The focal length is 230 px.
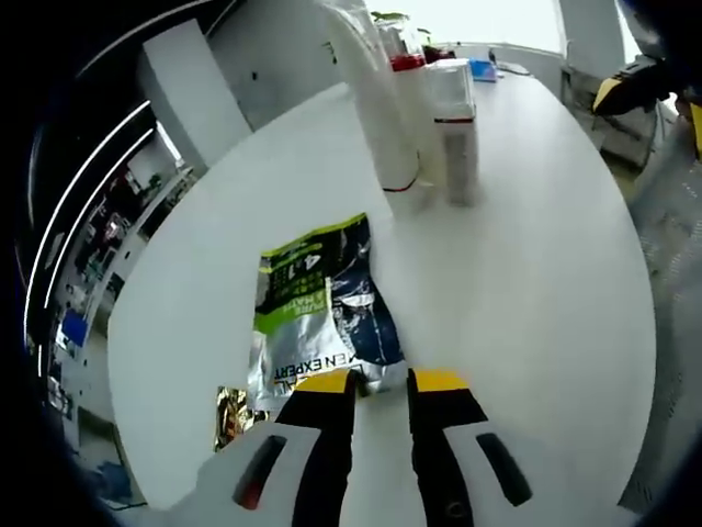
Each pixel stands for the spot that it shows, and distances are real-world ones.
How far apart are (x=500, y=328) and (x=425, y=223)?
107 millimetres

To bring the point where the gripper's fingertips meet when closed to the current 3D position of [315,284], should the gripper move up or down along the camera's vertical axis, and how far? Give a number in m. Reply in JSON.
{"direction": "up", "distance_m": 0.040}

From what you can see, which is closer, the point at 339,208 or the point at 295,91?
the point at 339,208

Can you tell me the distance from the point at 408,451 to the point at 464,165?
0.189 m

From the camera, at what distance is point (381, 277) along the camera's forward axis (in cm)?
17.2

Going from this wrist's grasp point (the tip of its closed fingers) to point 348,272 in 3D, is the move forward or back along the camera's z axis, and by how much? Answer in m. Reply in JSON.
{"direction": "forward", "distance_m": 0.049}

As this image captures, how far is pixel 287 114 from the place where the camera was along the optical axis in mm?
822

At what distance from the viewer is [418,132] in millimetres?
166

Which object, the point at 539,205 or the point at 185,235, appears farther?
the point at 185,235

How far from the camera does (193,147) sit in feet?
5.226

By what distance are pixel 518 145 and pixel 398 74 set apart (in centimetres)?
20.0

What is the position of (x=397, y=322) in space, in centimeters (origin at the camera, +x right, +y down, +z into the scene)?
(1.5, 3.3, 14.8)

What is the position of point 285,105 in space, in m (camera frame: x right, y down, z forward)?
(-1.090, -2.030, 2.182)

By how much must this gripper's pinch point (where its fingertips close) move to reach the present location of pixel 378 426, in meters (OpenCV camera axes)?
(0.005, 0.038, -0.013)

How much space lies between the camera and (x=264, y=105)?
219.7 cm

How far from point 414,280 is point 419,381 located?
83 mm

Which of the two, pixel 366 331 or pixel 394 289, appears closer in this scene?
pixel 366 331

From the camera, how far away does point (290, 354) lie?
14.7 cm

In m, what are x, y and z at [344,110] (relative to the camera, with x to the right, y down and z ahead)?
(-0.079, -0.437, 0.521)

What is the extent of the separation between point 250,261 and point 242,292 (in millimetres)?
40

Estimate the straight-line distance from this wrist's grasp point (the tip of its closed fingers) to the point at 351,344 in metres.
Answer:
0.018

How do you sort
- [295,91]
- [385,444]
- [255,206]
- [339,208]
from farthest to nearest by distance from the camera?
[295,91], [255,206], [339,208], [385,444]

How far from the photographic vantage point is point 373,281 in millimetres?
172

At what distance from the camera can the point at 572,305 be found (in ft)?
0.370

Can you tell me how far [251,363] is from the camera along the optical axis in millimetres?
156

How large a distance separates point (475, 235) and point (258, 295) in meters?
0.192

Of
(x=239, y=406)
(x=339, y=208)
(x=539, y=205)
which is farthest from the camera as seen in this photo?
(x=339, y=208)
